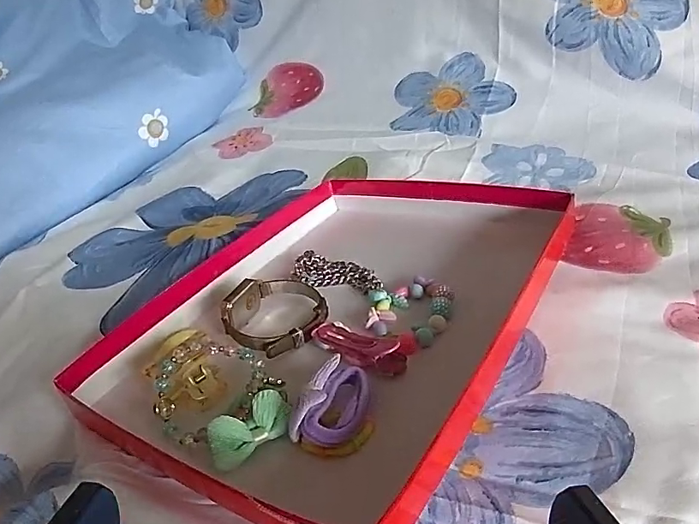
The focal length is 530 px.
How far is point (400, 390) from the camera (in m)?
0.25
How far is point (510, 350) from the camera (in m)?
0.25
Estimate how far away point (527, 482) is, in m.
0.20
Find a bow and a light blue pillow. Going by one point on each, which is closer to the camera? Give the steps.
Bow: pixel (231, 437), depth ≈ 22.7 cm
Light blue pillow: pixel (12, 67), depth ≈ 62.7 cm
Depths: 22.7 < 62.7
Closer to the camera: bow
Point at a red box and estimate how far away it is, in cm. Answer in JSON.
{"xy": [350, 511], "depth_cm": 19.7}
